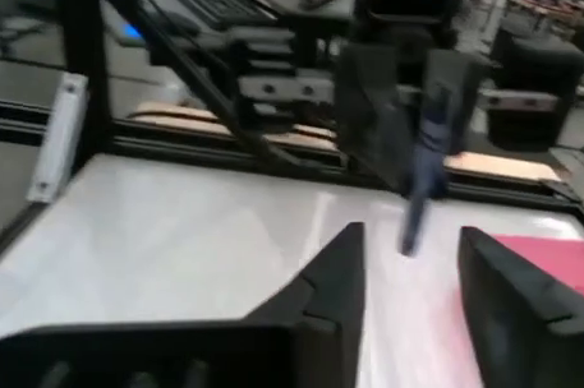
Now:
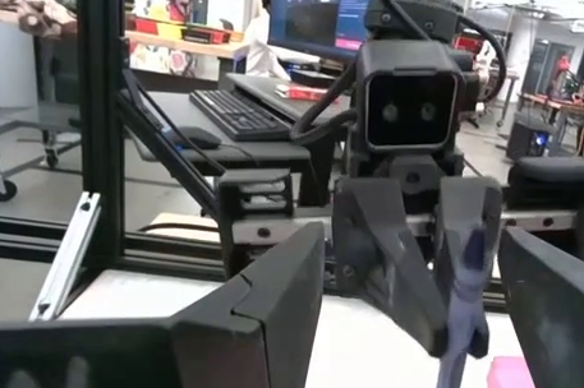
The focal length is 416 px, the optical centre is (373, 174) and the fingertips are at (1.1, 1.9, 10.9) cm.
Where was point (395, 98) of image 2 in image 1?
out of view
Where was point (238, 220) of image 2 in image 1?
[244, 75]
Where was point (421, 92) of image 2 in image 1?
out of view
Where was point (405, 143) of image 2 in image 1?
[405, 13]
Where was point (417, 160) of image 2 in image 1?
[414, 31]
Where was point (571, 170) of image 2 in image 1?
[559, 52]
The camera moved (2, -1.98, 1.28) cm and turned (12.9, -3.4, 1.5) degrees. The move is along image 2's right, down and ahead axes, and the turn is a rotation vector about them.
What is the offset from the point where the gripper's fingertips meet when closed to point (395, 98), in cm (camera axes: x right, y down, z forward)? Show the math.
Match in image 1: out of view, so can't triangulate
Depth ≈ 21.5 cm
Right of the camera = (x − centre x) × depth / focal length = (395 − 373) × 21.5 / 416 = 1.1 cm
Down from the camera = (y − centre y) × depth / focal length = (98 − 174) × 21.5 / 416 = -3.9 cm
Offset = (right, down, depth) − fingertips = (1.1, -3.9, 21.5) − (1.1, 1.9, 10.9) = (0.0, -5.8, 10.6) cm
Between the fingers? no
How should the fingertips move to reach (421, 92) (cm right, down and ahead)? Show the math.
Match in image 1: out of view, so can't triangulate
Depth ≈ 21.6 cm
Right of the camera = (x − centre x) × depth / focal length = (421 − 373) × 21.6 / 416 = 2.5 cm
Down from the camera = (y − centre y) × depth / focal length = (92 − 174) × 21.6 / 416 = -4.3 cm
Offset = (right, down, depth) − fingertips = (2.5, -4.3, 21.6) − (1.1, 1.9, 10.9) = (1.4, -6.2, 10.7) cm
Between the fingers? no
